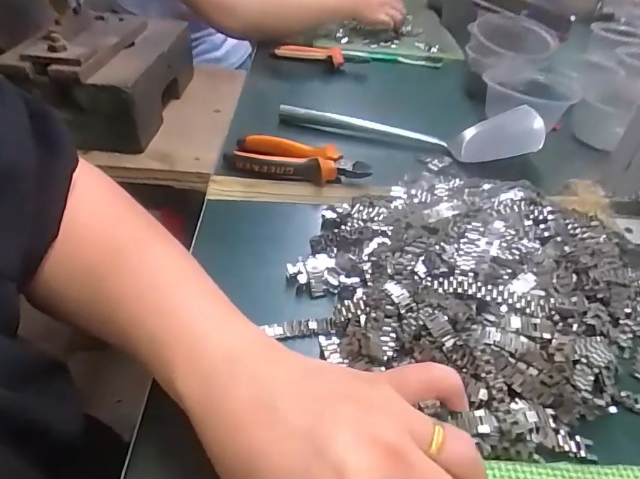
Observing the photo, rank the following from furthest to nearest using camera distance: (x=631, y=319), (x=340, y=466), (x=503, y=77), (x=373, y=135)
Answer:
(x=503, y=77) → (x=373, y=135) → (x=631, y=319) → (x=340, y=466)

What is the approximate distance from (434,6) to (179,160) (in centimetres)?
91.9

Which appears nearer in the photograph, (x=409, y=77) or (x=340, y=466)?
(x=340, y=466)

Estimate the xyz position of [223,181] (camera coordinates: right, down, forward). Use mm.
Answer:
(-98, -60, 452)

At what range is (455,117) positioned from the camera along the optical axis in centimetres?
73.1

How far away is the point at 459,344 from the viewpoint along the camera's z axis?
0.916 ft

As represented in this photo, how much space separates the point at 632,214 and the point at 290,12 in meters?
0.716

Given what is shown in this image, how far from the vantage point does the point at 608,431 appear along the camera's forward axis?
0.279 metres

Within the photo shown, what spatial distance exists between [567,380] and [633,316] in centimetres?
10.7

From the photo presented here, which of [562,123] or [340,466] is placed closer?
[340,466]

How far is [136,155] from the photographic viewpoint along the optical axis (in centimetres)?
48.9

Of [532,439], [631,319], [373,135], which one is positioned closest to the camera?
[532,439]

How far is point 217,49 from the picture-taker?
1002 millimetres

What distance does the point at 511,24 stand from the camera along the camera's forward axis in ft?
2.248

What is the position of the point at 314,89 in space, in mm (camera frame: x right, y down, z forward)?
(-8, -242, 711)

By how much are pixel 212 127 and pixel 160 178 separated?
11.3cm

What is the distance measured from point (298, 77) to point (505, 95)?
1.053 feet

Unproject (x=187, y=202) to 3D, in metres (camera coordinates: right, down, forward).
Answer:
(-0.148, -0.041, 0.492)

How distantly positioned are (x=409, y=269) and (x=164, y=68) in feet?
1.400

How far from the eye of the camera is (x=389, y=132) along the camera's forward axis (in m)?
0.539

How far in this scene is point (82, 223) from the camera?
0.819ft

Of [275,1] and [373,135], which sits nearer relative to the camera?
[373,135]

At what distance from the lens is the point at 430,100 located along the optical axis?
76.4 cm
